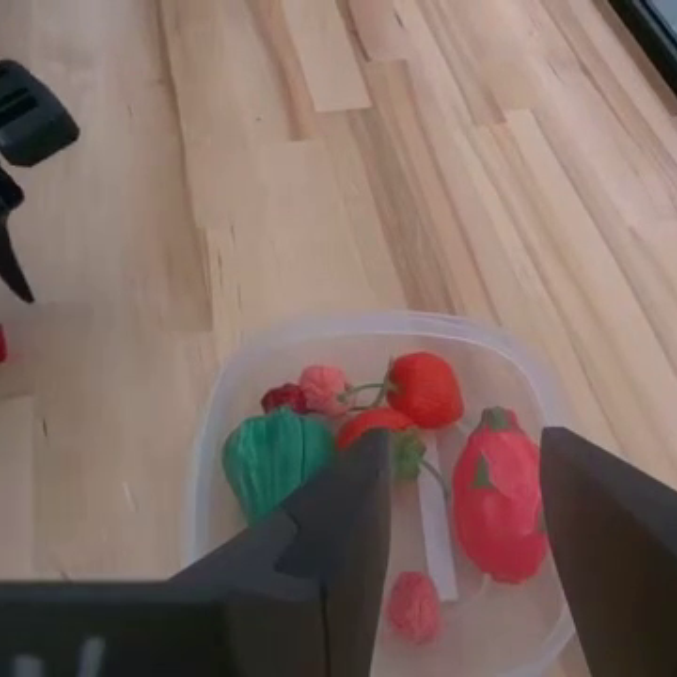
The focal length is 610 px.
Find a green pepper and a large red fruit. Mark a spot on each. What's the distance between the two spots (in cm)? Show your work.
Green pepper: pixel (277, 452), depth ≈ 26.5 cm
Large red fruit: pixel (499, 495), depth ≈ 26.1 cm
Difference in the image plane ≈ 9.8 cm
Depth difference = 26.5 - 26.1 = 0.4 cm
Straight-line distance = √(difference in the image plane² + depth difference²) = √(9.8² + 0.4²) = 9.8 cm
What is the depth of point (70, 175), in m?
0.38
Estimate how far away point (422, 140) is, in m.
0.44
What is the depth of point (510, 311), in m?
0.37
